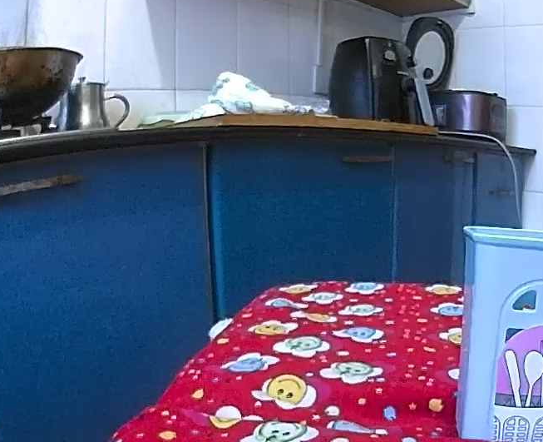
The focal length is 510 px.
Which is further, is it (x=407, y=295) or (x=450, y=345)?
(x=407, y=295)

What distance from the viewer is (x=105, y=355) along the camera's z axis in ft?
2.194

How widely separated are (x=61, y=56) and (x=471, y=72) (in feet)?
4.667

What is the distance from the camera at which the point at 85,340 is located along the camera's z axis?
25.53 inches

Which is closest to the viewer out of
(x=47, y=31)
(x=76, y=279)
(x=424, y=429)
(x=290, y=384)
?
(x=424, y=429)

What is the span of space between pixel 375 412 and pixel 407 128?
2.775ft

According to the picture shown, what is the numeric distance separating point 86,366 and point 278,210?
40.0 cm

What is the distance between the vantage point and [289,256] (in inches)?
35.19

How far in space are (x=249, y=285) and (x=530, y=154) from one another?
1.182m

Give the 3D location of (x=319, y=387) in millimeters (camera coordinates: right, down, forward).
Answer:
(31, 108, 320)

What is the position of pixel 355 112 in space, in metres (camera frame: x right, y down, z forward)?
(0.218, -0.300, 1.374)

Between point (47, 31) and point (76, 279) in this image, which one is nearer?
point (76, 279)

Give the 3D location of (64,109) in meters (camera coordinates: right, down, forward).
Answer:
(-0.444, -0.257, 1.032)

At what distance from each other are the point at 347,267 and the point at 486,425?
76.2 centimetres

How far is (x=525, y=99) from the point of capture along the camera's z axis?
1.571 m

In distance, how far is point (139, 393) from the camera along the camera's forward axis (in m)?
0.705

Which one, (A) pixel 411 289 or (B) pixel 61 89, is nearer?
(A) pixel 411 289

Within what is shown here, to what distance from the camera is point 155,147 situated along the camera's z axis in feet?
2.323

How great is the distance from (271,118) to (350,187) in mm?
253

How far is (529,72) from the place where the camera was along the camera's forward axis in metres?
1.551

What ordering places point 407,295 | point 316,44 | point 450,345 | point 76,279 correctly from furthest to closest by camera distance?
point 316,44 > point 76,279 > point 407,295 > point 450,345

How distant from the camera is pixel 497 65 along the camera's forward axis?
5.349 feet

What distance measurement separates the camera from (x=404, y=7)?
5.720 ft
